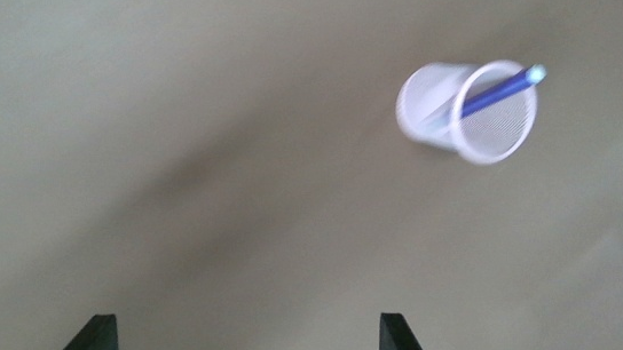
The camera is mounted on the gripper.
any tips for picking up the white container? grip its sides gently and keep it upright
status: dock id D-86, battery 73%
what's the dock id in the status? D-86
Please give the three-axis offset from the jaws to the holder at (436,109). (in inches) right: 6.4 inches, up: 3.3 inches, forward: 10.7 inches
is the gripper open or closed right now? the gripper is open, with a wide gap between its two fingers.
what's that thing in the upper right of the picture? it's a white mesh cup with something blue sticking out of it.
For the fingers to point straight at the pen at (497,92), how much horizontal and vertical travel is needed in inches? right: 8.2 inches, up: 3.9 inches
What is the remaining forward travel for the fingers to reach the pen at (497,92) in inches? 9.6 inches
